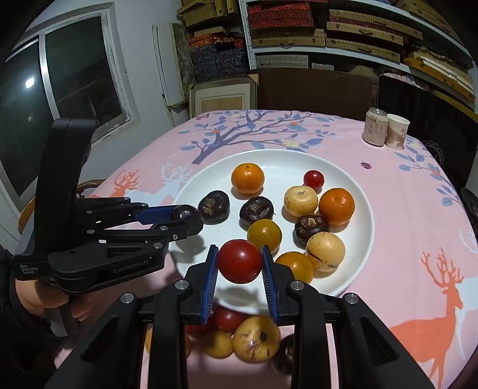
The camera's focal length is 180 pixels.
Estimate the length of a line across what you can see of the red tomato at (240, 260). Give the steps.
Actual size: about 2.9 cm
Endpoints: (240, 239), (240, 284)
Apparent size = 284 - 239 = 45 px
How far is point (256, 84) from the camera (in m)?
1.14
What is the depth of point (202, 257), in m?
0.20
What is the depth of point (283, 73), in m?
1.03
